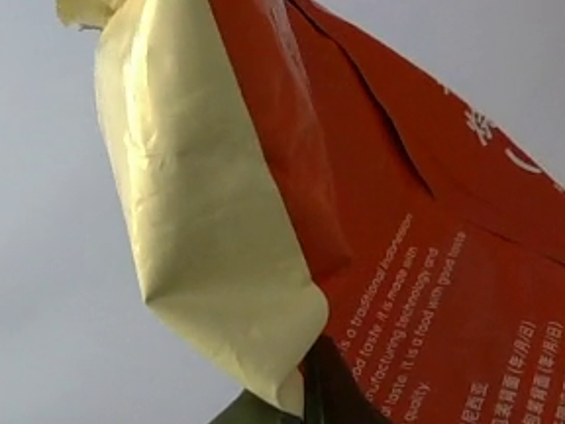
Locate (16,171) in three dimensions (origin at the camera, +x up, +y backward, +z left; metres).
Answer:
(0.038, -0.757, 0.257)

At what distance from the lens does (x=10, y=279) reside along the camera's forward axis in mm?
761

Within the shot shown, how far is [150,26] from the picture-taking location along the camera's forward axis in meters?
0.111

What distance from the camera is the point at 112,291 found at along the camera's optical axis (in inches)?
29.52

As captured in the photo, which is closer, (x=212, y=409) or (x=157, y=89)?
(x=157, y=89)

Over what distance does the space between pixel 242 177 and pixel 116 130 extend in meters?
0.021

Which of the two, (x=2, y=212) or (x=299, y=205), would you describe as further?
(x=2, y=212)

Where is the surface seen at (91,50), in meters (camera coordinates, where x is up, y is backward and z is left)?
(0.153, -0.746, 0.181)

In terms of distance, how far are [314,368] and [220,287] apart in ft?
0.069

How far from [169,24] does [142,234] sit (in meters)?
0.030

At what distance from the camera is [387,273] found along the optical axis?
16.2 cm

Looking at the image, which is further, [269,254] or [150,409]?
[150,409]

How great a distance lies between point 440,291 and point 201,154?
2.91 inches

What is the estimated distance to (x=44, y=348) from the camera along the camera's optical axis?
758 millimetres

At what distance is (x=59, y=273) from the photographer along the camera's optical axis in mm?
755

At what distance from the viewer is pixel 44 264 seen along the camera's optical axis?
75.6cm

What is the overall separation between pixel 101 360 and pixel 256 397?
0.679m

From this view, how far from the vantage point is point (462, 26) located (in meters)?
0.705

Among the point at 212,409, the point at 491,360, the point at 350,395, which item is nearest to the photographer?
the point at 350,395

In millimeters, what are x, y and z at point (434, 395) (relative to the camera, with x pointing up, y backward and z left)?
(-37, -151, -30)

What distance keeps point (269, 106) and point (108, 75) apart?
2.5cm

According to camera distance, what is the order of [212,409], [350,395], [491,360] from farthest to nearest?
[212,409]
[491,360]
[350,395]

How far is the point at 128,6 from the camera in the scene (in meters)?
0.116
